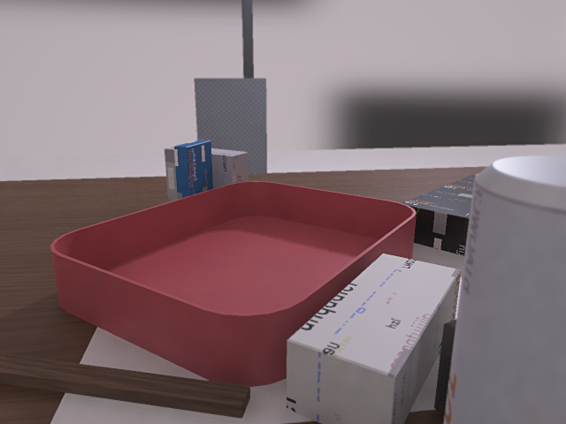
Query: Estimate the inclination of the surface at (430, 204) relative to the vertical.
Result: 90 degrees
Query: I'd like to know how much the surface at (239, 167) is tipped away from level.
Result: 90 degrees
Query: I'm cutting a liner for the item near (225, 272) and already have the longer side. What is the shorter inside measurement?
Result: 19.8 centimeters
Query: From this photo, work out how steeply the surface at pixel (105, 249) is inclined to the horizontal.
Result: 90 degrees
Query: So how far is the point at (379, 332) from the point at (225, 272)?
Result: 17.9 centimeters
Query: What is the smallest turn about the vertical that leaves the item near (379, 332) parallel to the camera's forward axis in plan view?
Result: 32 degrees
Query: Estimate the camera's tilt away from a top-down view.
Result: 73 degrees
